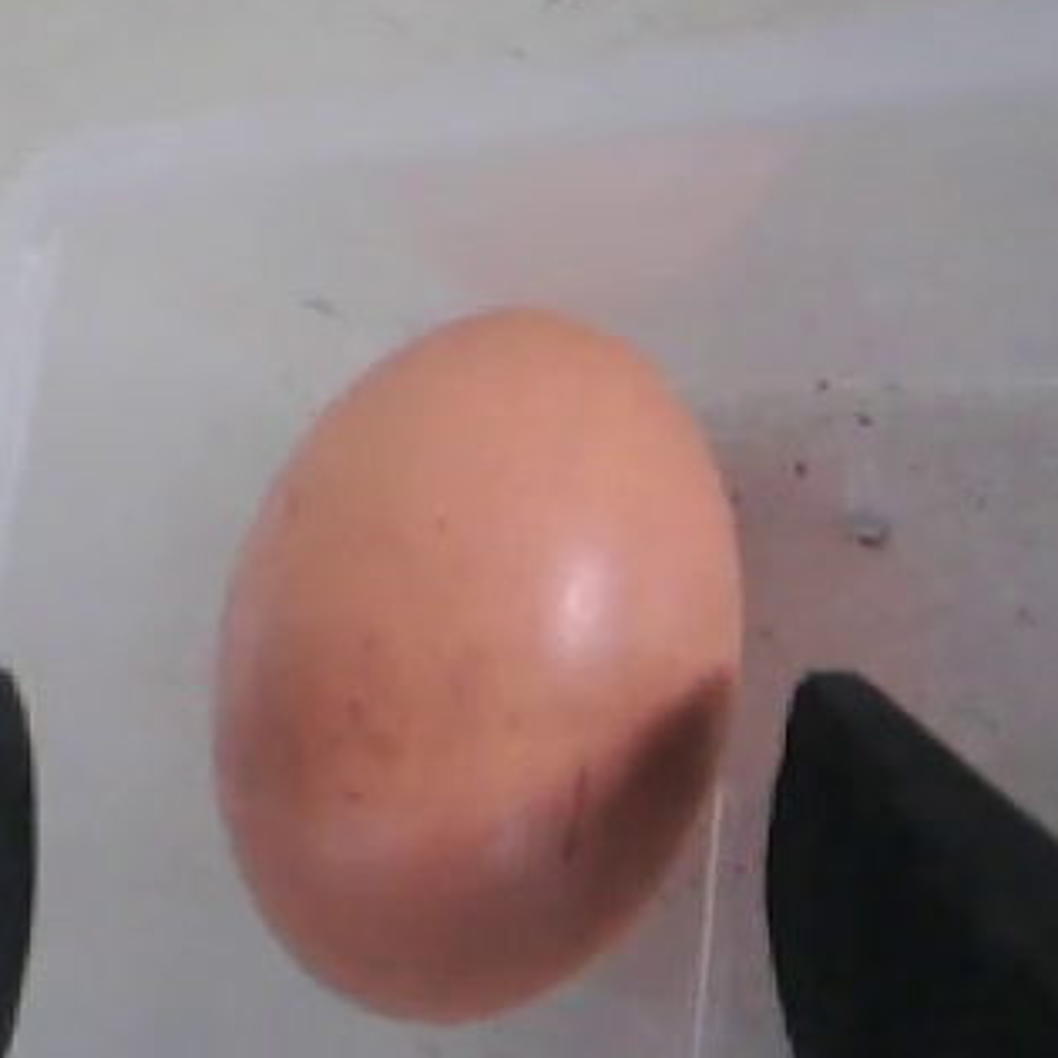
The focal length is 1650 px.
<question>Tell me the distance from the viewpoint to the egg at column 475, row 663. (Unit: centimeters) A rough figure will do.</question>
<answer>Roughly 12 cm from the viewpoint.</answer>
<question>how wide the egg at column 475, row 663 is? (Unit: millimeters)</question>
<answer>Approximately 42 mm.</answer>
